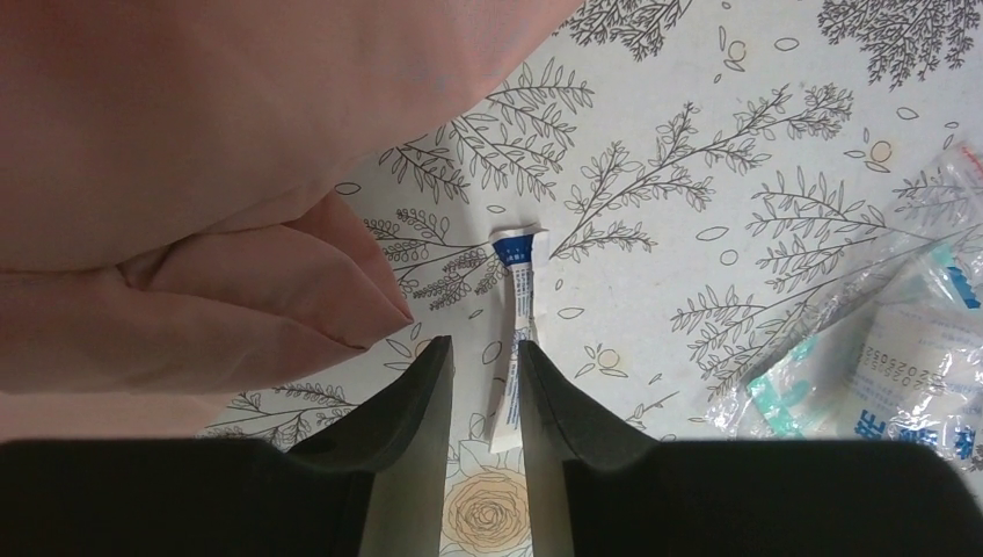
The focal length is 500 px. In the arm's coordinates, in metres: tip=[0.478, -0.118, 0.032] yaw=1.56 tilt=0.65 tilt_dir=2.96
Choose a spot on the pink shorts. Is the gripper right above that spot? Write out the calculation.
Pink shorts: pixel (174, 175)
Spot straight below the gripper: (479, 322)
Offset right in the picture ≈ -0.061 m
Offset up in the picture ≈ 0.050 m
Picture right, in the arm's axes = (cos(yaw), sin(yaw)) = (cos(1.56), sin(1.56)) = (0.011, 1.000)
Picture up, in the arm's axes = (-sin(yaw), cos(yaw)) = (-1.000, 0.011)
Move = offset right · picture right + offset up · picture up = -0.061 · (0.011, 1.000) + 0.050 · (-1.000, 0.011) = (-0.051, -0.060) m
Goal = tip + move = (0.478, -0.118) + (-0.051, -0.060) = (0.427, -0.178) m
Length of the move = √((-0.051)² + (-0.060)²) = 0.079 m
Lined up (within 0.02 m)? 0.079 ≥ 0.02, so no
